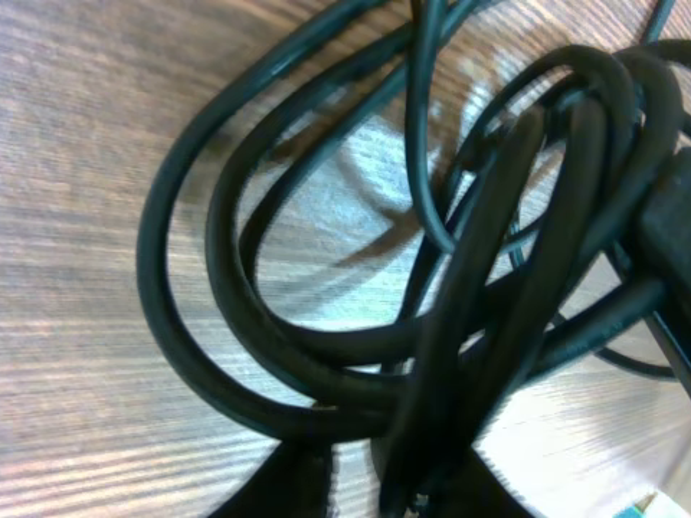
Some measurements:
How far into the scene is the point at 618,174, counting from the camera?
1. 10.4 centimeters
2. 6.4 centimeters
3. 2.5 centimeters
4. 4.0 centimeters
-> 2.
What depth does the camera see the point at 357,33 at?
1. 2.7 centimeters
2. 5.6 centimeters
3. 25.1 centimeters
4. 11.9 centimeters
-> 4.
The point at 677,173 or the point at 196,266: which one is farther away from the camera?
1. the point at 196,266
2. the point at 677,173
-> 1.
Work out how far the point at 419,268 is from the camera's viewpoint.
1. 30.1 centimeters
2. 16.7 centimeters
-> 2.
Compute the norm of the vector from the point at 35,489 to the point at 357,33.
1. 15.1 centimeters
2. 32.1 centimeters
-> 1.
